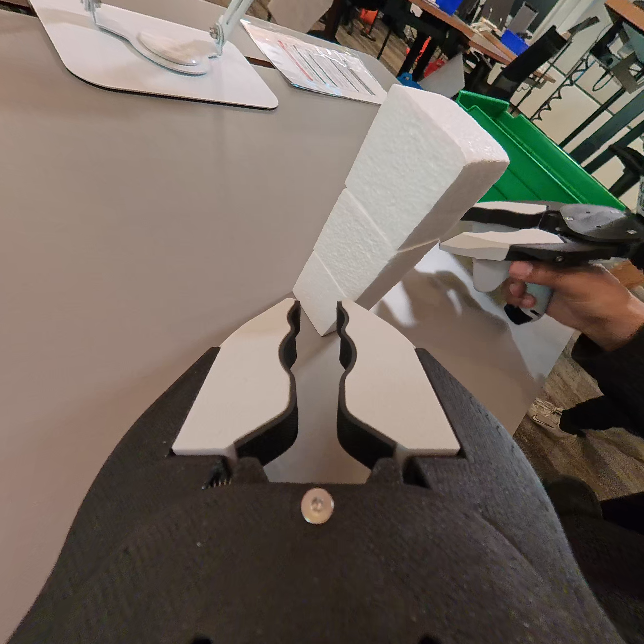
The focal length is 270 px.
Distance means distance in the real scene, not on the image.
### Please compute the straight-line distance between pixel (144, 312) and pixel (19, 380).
2.5in

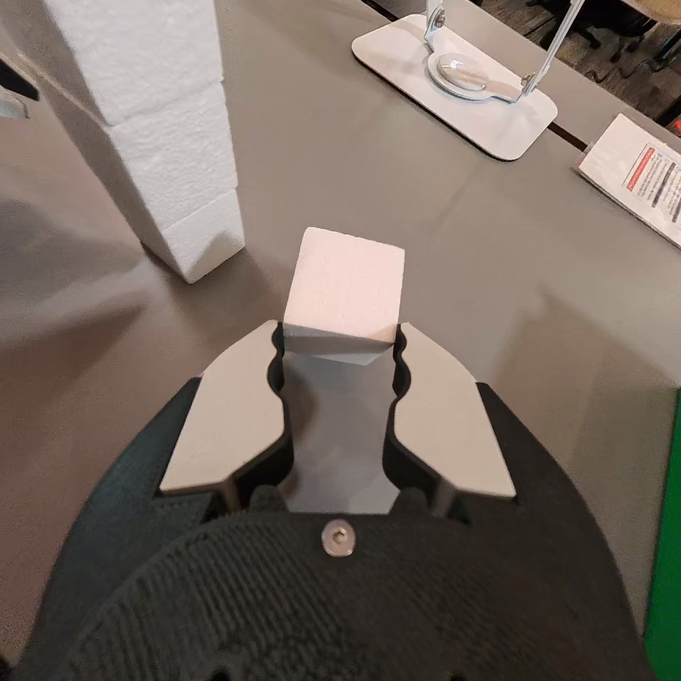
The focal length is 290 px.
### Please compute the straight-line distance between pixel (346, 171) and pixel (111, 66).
7.6in

